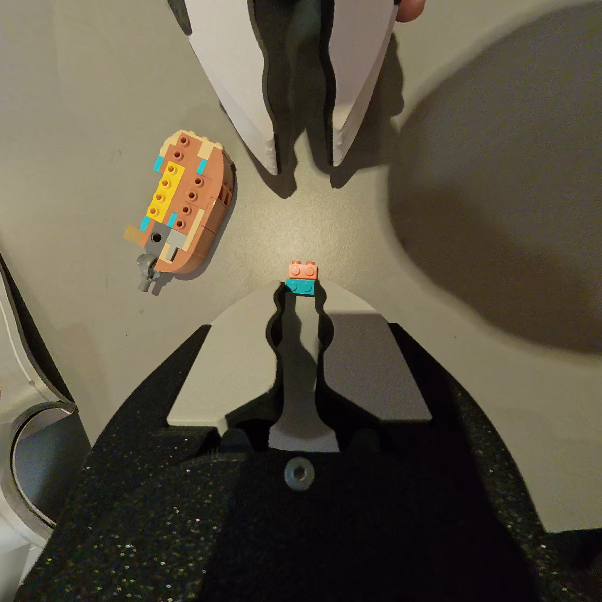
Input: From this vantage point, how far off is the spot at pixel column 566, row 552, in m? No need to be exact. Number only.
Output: 0.14
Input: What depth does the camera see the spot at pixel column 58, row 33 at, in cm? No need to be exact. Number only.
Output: 16
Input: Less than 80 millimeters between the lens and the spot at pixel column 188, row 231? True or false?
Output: false
